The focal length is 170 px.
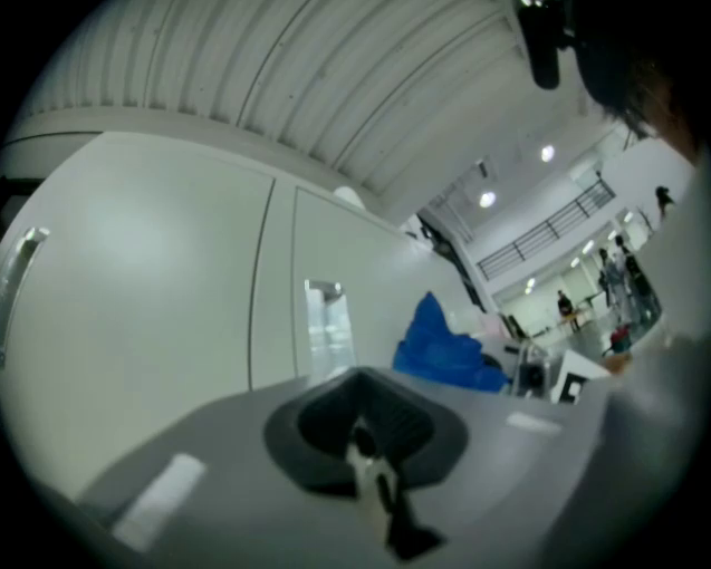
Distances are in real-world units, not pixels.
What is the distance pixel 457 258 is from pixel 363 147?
4595mm

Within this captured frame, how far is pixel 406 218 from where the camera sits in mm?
1398

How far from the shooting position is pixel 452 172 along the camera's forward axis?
0.991 meters

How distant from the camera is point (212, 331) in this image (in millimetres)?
88

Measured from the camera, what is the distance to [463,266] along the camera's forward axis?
455.7cm

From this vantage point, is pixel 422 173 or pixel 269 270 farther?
pixel 422 173

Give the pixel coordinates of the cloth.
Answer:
(445,348)

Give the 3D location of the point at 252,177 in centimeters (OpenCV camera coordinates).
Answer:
(-12.6, -13.1, 16.8)

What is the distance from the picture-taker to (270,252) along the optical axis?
14.2cm

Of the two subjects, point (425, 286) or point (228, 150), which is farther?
point (228, 150)

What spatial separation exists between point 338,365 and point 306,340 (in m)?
0.034

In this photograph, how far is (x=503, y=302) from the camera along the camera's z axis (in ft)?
14.489

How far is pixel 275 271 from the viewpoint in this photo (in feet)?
0.448

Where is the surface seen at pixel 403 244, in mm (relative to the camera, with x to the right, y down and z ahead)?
(101, -83, 341)

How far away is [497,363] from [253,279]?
0.739ft

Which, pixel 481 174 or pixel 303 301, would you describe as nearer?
pixel 303 301

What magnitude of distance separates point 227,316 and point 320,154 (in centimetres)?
135.9

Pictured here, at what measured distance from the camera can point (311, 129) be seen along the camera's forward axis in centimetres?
87.0
